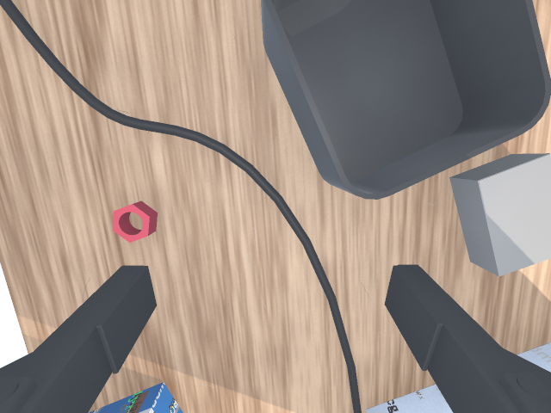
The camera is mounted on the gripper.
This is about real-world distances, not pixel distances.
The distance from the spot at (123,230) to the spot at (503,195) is 0.17 m.
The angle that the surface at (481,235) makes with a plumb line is 0°.
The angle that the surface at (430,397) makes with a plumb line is 0°.
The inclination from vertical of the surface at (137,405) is 0°.
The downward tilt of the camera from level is 79°.
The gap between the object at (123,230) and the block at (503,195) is 0.14 m.
